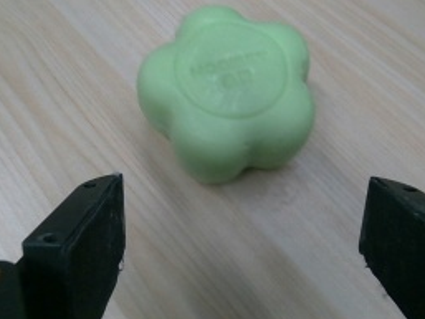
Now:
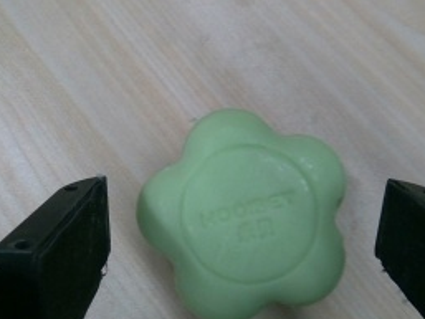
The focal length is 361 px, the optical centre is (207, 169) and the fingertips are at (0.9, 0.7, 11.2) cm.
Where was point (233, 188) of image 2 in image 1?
[217, 51]
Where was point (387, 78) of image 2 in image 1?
[340, 16]
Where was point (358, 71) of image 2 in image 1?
[315, 11]
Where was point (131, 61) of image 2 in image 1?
[130, 7]
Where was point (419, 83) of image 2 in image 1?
[367, 19]
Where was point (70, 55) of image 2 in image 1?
[79, 3]
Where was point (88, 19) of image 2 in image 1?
out of view
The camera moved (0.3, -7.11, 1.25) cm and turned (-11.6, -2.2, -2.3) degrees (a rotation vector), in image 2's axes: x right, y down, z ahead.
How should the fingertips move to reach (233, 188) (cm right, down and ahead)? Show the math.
In image 1: (217, 51)
Lens distortion: small
With the camera's turn undone = (217, 51) rotated by (11.6, 2.2, 2.3) degrees = (239, -36)
Disparity in y = -36 - 188 = -224 px
Pixels from centre = -36 - 169 = -205 px
Depth = (focal length * move down - pixels from centre * move ahead) / disparity = (361 * (-7.11) - (-205) * 1.25) / (-224) = (-2566.71 - (-256.25)) / (-224) = -2310.46 / (-224) = 10.3 cm
Right of the camera = (x - centre x) * depth / focal length = (233 - 207) * 10.3 / 361 = 0.7 cm
Down from the camera = (y - centre y) * depth / focal length = (188 - 169) * 10.3 / 361 = 0.5 cm
Offset = (right, down, depth) - fingertips = (0.7, 0.5, 10.3) - (0.9, 0.7, 11.2) = (-0.2, -0.2, -0.9) cm
Between the fingers? yes
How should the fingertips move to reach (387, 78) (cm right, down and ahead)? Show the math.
In image 1: (340, 16)
Lens distortion: small
With the camera's turn undone = (340, 16) rotated by (11.6, 2.2, 2.3) degrees = (381, -76)
Disparity in y = -76 - 78 = -154 px
Pixels from centre = -76 - 169 = -245 px
Depth = (focal length * move down - pixels from centre * move ahead) / disparity = (361 * (-7.11) - (-245) * 1.25) / (-154) = (-2566.71 - (-306.25)) / (-154) = -2260.46 / (-154) = 14.7 cm
Right of the camera = (x - centre x) * depth / focal length = (387 - 207) * 14.7 / 361 = 7.3 cm
Down from the camera = (y - centre y) * depth / focal length = (78 - 169) * 14.7 / 361 = -3.7 cm
Offset = (right, down, depth) - fingertips = (7.3, -3.7, 14.7) - (0.9, 0.7, 11.2) = (6.4, -4.4, 3.5) cm
Between the fingers? no
